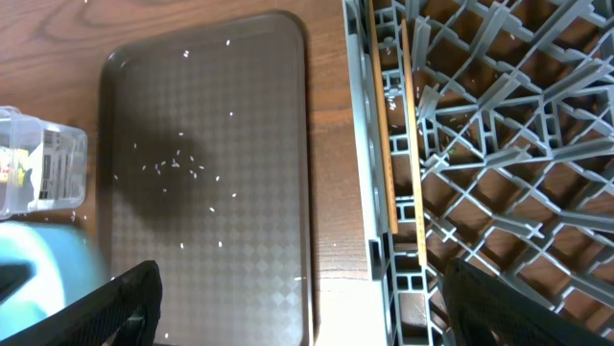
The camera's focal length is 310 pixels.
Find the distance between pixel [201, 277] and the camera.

Its depth is about 14.9 in.

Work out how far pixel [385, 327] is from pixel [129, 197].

Straight line: 14.3 in.

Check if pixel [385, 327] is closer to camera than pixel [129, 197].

Yes

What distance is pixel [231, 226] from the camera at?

14.6 in or so.

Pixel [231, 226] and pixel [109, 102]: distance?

About 10.1 in.

